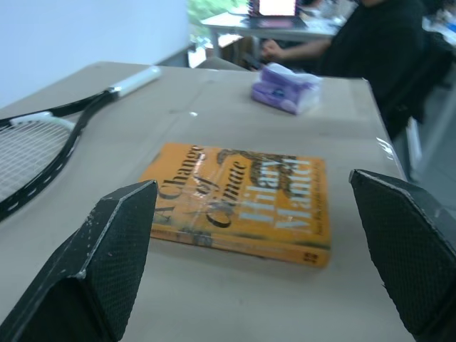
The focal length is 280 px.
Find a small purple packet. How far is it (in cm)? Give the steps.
Location: (286, 87)
Endpoints: (255, 79), (319, 99)
Size in pixels = sqrt((319 - 255)^2 + (99 - 79)^2) = 67 px
True size ≈ 13.2 cm
Depth = focal length * true size / size in pixels = 280 * 13.2 / 67 = 55.2 cm
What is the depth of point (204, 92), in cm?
61.9
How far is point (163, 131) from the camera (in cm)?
48.7
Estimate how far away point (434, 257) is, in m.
0.061
